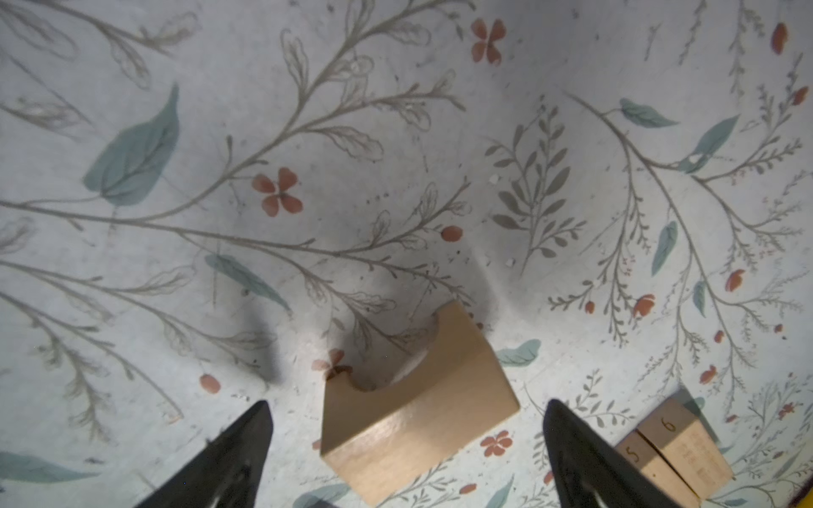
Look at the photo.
Under 2 cm from my fingertips to the tan wood block seen at 394,429? Yep.
